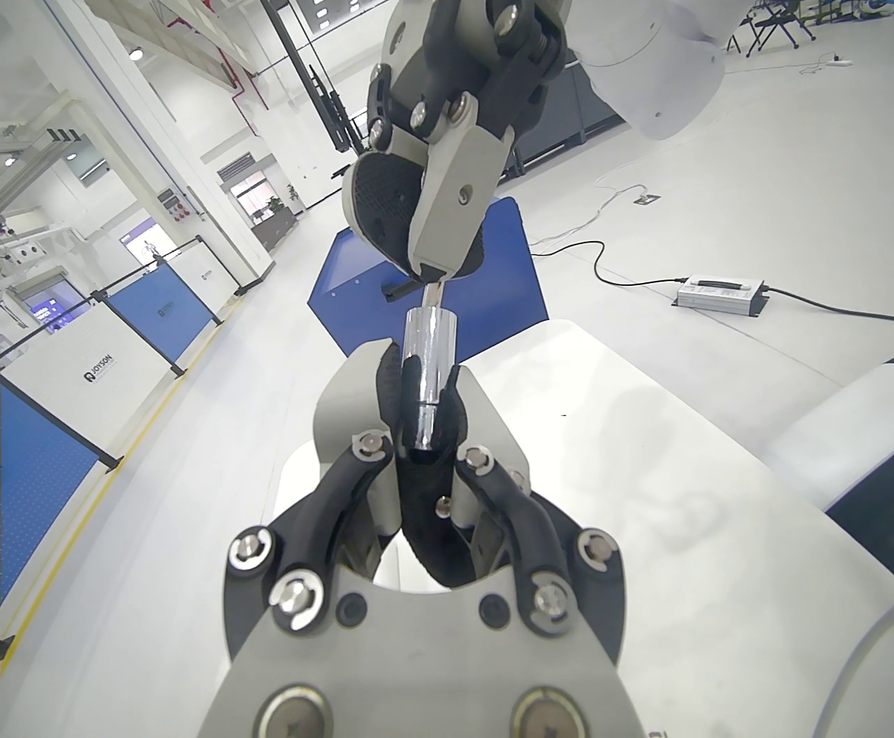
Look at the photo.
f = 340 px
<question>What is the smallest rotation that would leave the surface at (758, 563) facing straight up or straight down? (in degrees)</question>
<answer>roughly 0 degrees</answer>
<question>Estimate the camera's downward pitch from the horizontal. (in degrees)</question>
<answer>roughly 34 degrees</answer>
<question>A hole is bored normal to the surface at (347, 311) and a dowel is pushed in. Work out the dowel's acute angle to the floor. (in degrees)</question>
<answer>roughly 6 degrees</answer>
